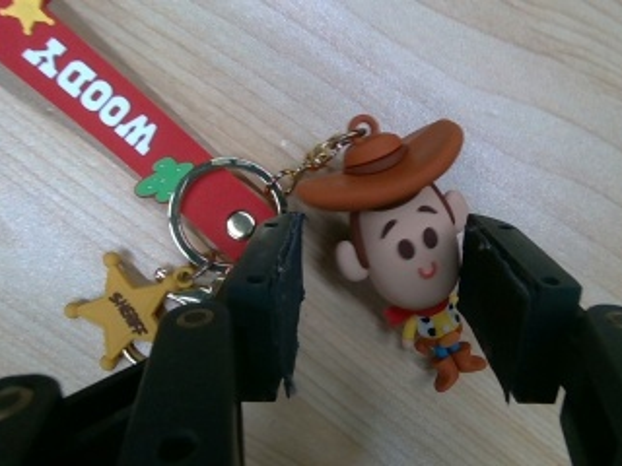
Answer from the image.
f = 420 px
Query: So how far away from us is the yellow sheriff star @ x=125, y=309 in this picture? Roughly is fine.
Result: 0.11 m
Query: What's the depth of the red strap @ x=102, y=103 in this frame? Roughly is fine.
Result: 0.11 m
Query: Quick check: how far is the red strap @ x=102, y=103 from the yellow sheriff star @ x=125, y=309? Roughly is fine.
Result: 0.05 m
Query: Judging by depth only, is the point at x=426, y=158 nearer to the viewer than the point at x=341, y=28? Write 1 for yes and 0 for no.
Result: 1
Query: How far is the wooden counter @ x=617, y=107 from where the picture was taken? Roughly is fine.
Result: 0.12 m
